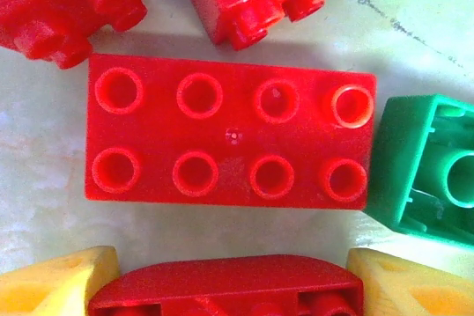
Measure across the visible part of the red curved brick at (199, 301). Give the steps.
Actual size ≈ 6.1 cm
Opposite edges: (90, 301), (363, 301)
Apparent size = 363 − 90 = 273 px
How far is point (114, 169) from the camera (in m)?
0.072
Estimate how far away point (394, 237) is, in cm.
10.1
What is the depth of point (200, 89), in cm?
7.2
